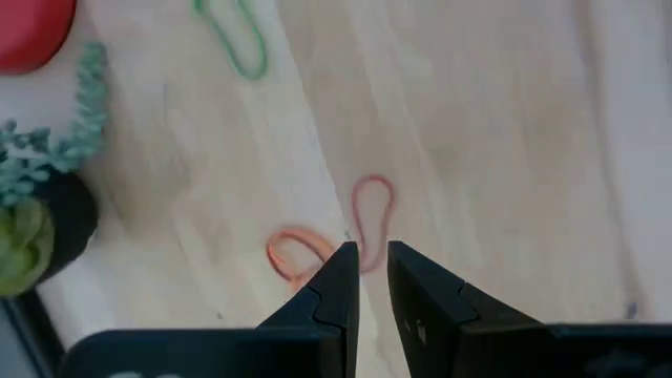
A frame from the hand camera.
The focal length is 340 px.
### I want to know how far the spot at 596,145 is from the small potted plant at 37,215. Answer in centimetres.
38.7 cm.

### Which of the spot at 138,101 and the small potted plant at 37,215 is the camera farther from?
The spot at 138,101.

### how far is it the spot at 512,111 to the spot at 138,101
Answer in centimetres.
28.7 cm.

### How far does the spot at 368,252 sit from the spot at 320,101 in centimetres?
12.4 cm.

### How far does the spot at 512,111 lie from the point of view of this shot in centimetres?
23.9 cm.

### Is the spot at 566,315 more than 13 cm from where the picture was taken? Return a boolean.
True

